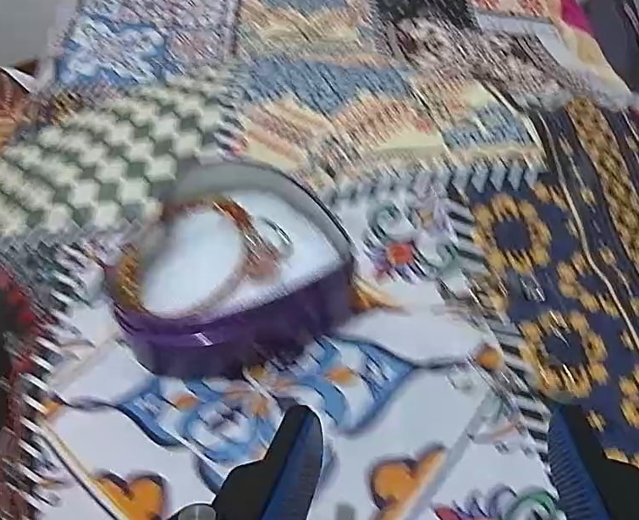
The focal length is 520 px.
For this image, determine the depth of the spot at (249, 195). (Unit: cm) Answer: Approx. 24.5 centimetres
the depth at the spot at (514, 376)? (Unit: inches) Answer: Approx. 7.6 inches
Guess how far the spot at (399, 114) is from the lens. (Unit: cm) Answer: Approx. 29.1 centimetres
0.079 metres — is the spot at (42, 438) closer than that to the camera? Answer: No
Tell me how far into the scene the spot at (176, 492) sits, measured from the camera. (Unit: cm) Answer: Approx. 15.9 centimetres
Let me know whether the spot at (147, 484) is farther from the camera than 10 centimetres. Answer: Yes
